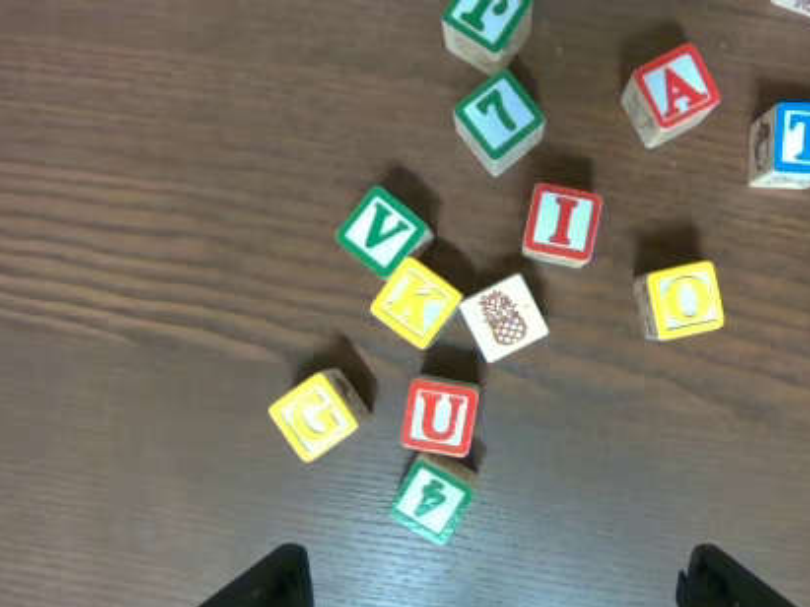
Query: In a copy of this image mirrored left-to-right, is the yellow cube seen at column 318, row 414 to the left or right of the pineapple-picture cube seen at column 501, row 314?
Result: right
Query: Which side of the yellow-faced cube seen at column 676, row 292 would you tap to send it toward the middle of the picture, left or right?
Result: right
Query: Pick the item nearer the photo's left edge: the yellow-faced cube seen at column 676, row 292 or the yellow cube seen at column 318, row 414?
Result: the yellow cube
